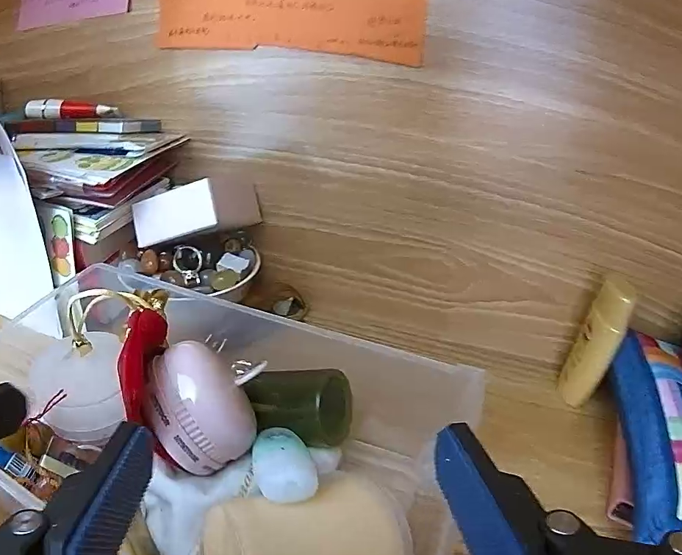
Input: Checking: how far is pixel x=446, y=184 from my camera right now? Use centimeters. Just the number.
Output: 32.0
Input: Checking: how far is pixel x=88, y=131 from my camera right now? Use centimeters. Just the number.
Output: 30.7
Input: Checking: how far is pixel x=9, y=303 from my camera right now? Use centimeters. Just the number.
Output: 31.5
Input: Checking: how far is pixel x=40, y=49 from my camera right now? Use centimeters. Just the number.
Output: 33.3
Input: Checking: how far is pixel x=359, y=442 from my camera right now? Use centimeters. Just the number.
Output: 26.8
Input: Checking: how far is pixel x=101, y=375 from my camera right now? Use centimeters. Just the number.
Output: 20.7
